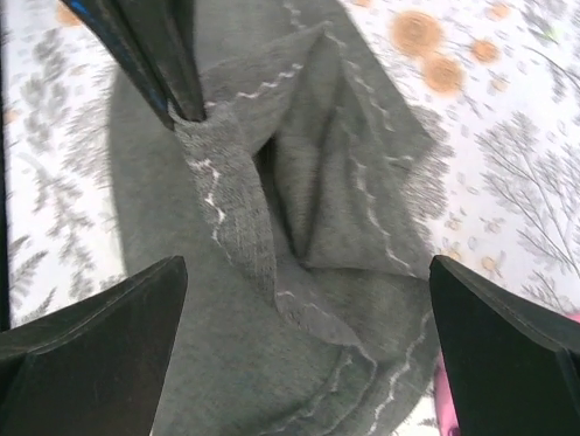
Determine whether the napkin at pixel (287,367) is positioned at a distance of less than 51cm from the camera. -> Yes.
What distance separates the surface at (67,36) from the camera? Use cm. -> 38.3cm.
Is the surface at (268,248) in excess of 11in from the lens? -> No.
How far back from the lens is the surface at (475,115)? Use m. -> 0.336m.
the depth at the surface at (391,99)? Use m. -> 0.344m.
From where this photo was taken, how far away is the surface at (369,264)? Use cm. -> 29.1cm.
